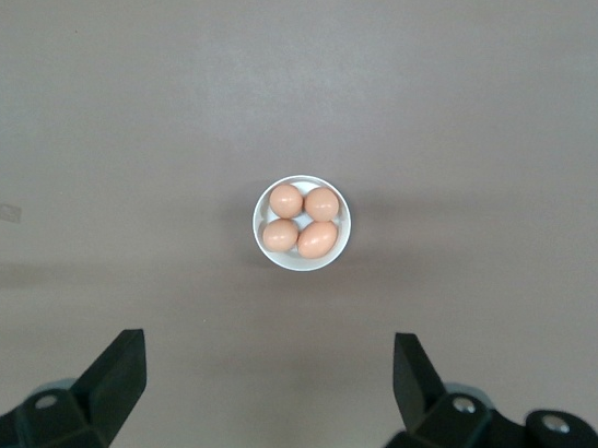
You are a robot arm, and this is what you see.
Measured at the fingertips, my distance to the bowl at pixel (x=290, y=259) is 0.36 m.
The off-center distance of the brown egg at pixel (x=316, y=239) from the gripper centerline is 0.03 m right.
The remaining forward travel before the fingers are even with the brown egg at pixel (x=316, y=239) is 0.35 m.
